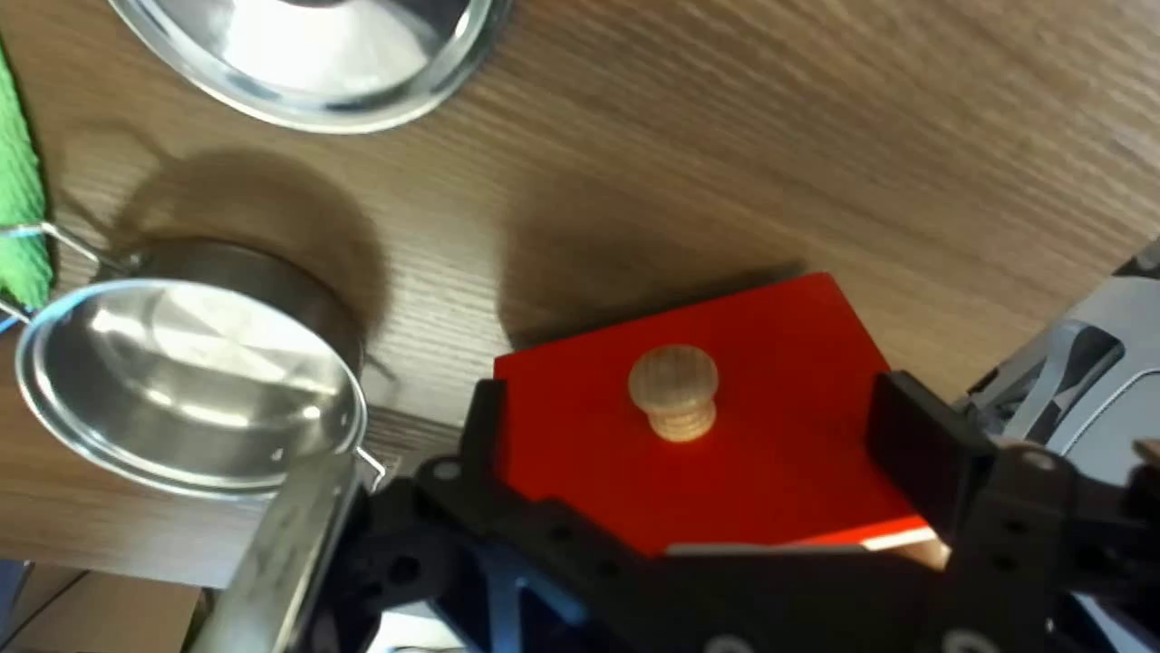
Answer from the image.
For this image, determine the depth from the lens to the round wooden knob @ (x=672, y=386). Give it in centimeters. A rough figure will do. 18cm
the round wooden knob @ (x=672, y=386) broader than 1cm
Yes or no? Yes
